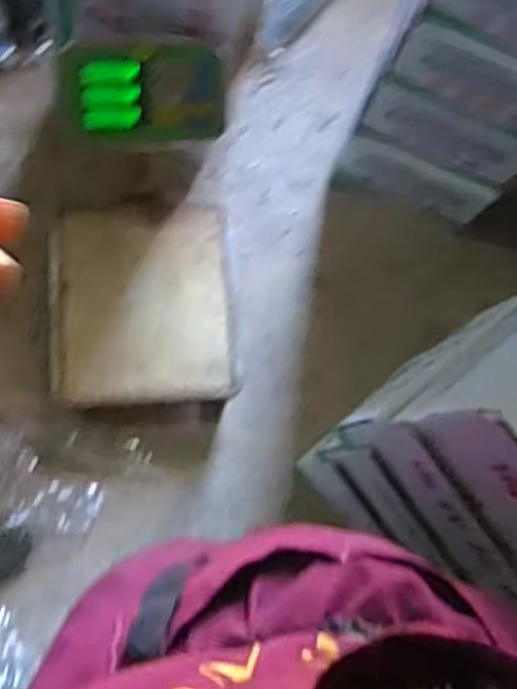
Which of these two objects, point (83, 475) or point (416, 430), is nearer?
point (416, 430)

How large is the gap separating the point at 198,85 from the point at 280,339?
0.501 meters

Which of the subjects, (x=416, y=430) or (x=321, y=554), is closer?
(x=321, y=554)

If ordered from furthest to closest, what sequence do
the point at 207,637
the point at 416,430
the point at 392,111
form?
the point at 392,111 → the point at 416,430 → the point at 207,637

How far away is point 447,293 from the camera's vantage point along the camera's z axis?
4.801ft

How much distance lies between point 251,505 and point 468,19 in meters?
0.832

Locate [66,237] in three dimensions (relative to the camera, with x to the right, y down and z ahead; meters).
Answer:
(-0.320, -0.181, 1.334)

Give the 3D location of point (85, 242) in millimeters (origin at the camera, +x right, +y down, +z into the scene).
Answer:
(-287, -173, 1329)

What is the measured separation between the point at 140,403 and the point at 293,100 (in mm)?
675

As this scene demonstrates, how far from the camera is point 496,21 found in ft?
3.308

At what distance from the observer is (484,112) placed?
117.0 cm

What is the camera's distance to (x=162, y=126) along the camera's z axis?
1182mm

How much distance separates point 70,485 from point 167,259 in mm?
394

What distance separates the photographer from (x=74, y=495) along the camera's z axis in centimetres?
132.5

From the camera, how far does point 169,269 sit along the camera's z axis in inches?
52.71

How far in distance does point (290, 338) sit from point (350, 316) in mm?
115

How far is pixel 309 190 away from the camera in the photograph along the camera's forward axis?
1.535 m

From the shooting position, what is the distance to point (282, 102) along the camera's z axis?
1.558 meters

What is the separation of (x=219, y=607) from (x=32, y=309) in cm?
101.9

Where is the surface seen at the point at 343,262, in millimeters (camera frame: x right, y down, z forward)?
(152, -154, 1467)

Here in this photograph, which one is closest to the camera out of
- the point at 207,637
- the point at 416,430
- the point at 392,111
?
the point at 207,637

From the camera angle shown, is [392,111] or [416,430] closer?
[416,430]

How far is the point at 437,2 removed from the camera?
39.52 inches
